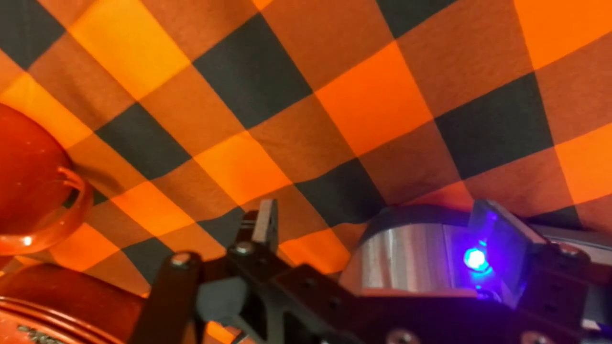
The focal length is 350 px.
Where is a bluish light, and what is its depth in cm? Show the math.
Position in the image: (475, 258)
Edges: (465, 253), (488, 266)
Apparent size = √((488 − 465)² + (266 − 253)²) = 26 px
Physical size ≈ 1.1 cm
Depth = focal length × physical size ÷ apparent size = 350 × 1.1 ÷ 26 = 14.8 cm
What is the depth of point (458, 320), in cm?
8.8
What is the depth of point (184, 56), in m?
0.156
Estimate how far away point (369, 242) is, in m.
0.176
